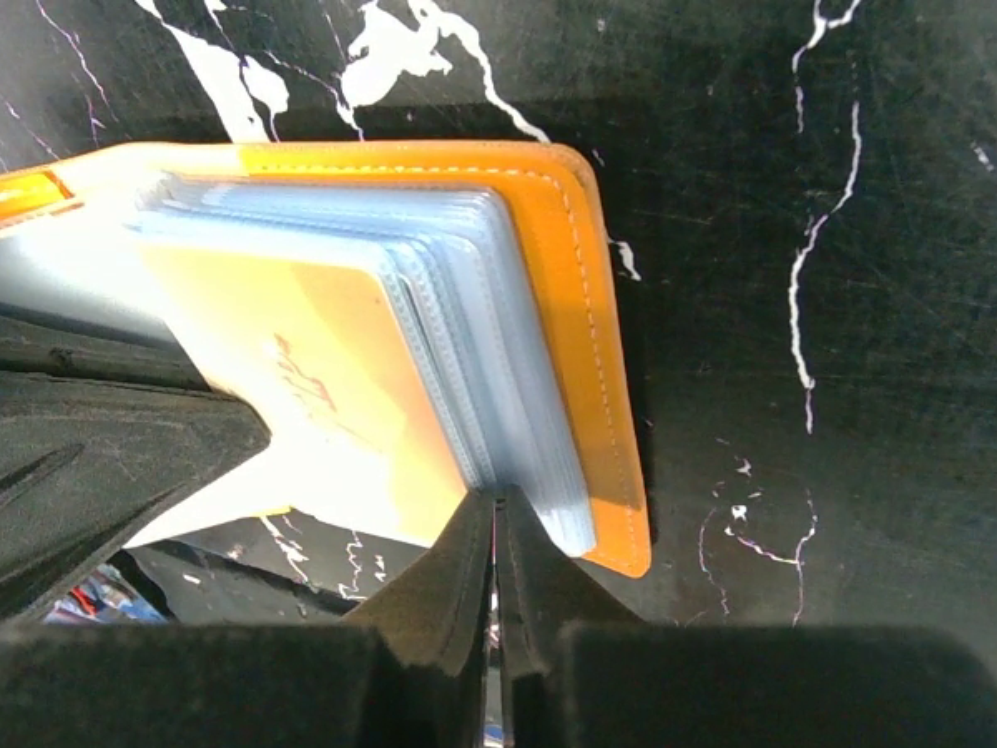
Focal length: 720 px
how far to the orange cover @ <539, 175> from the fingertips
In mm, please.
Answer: 73 mm, roughly.
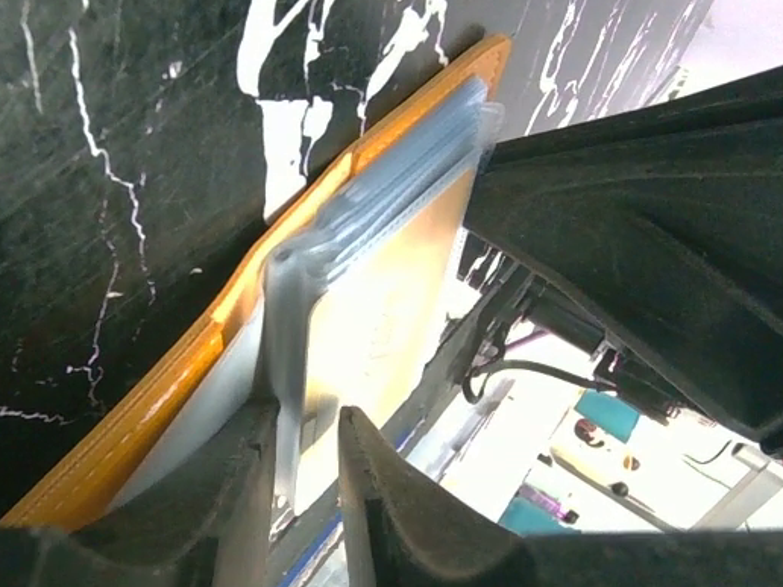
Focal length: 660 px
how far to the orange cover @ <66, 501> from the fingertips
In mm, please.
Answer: 65 mm, roughly.
